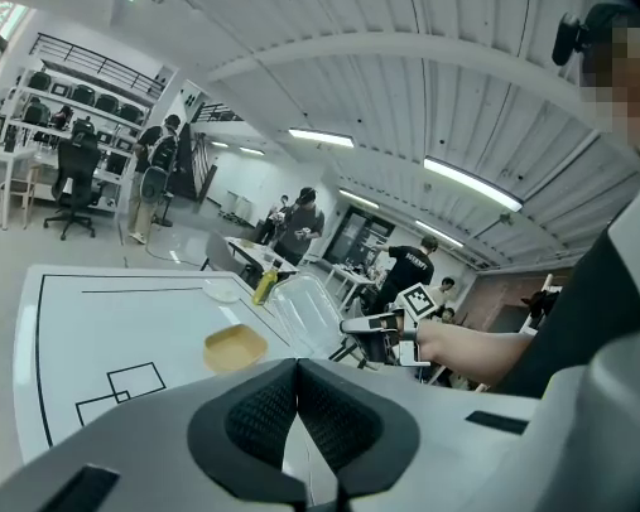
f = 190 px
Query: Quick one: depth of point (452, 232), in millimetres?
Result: 4459
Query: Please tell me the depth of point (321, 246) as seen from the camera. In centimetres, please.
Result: 549.8
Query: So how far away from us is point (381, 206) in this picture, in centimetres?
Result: 498.9
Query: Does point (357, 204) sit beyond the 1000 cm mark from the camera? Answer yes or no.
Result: no
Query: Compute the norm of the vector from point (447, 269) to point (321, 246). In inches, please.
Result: 148.1
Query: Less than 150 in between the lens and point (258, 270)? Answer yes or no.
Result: yes
